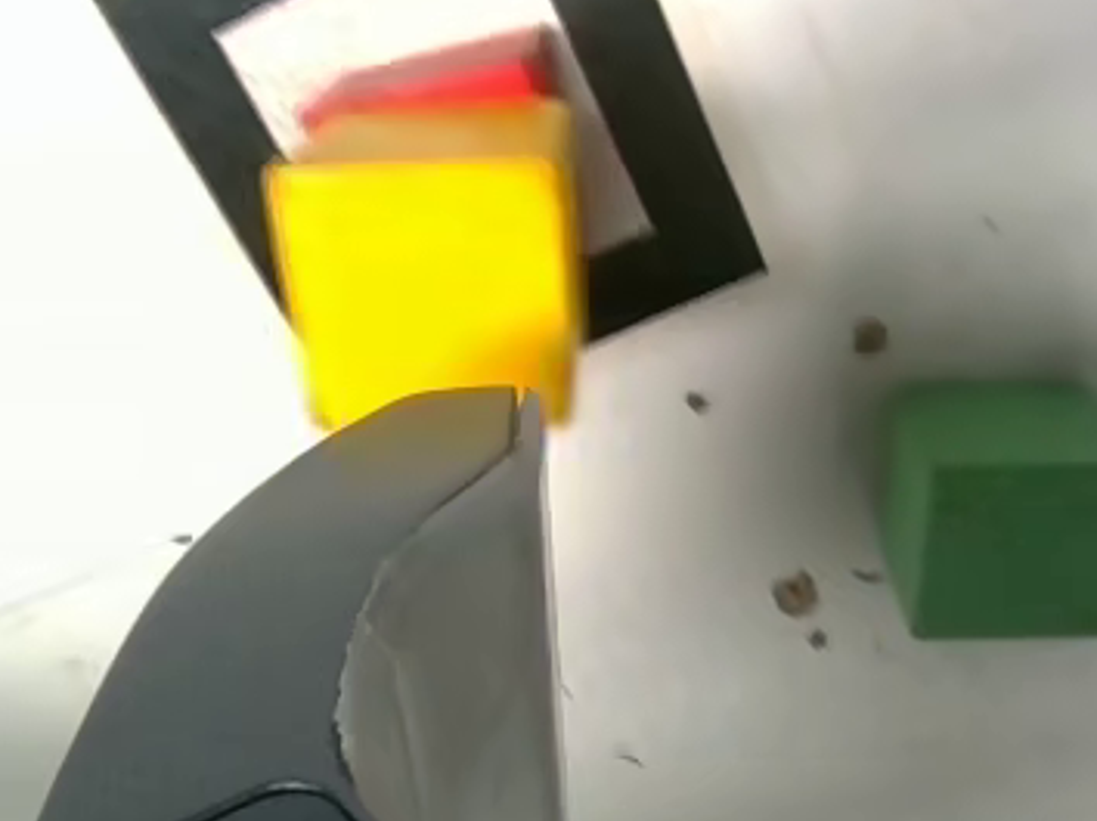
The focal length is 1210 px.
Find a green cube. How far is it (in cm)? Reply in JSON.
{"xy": [1011, 503], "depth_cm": 22.6}
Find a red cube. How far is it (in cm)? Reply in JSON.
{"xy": [447, 79], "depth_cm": 19.9}
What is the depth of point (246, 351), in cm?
26.5
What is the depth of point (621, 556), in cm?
28.4
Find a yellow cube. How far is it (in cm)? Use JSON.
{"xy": [429, 280], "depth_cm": 16.8}
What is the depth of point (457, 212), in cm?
16.3
